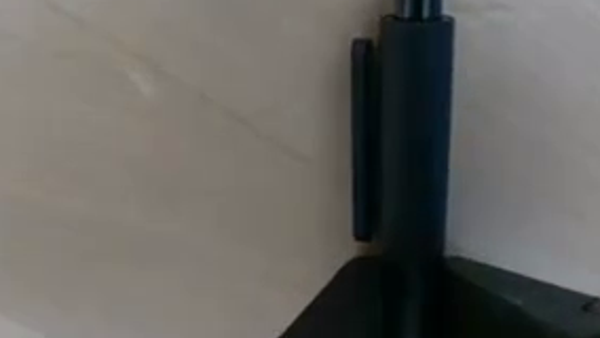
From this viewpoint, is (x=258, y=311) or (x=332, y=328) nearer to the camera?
(x=332, y=328)

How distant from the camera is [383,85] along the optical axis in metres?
0.094

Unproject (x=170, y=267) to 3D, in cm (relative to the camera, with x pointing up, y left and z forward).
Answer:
(-1.5, 1.9, 10.6)

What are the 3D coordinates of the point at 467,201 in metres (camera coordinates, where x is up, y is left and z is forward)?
(-0.005, -0.025, 0.103)

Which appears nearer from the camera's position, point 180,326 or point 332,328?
point 332,328

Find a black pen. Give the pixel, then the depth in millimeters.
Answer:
(402, 96), 92 millimeters

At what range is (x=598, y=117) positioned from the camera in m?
0.098

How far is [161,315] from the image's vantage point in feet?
0.358

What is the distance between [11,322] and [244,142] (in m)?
0.047

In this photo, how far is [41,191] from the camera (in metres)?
0.102

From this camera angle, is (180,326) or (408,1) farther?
(180,326)

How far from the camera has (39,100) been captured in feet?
0.322

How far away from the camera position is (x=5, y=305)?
10.9cm

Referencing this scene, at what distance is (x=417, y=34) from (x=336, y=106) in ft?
0.051

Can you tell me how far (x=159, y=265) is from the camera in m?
0.106

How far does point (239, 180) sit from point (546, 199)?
0.151ft

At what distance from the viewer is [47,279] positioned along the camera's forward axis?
0.107m

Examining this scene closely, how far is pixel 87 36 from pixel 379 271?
0.052 m
